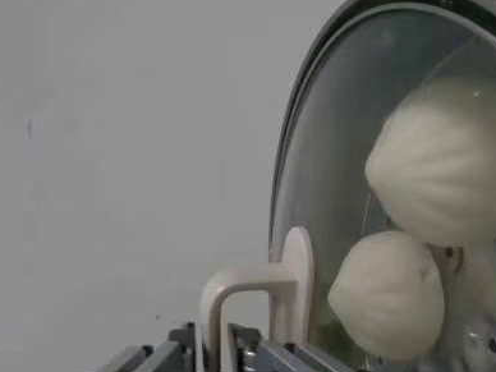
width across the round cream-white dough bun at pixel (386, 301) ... 6.3 centimetres.
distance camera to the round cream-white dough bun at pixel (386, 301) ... 23.0 centimetres.
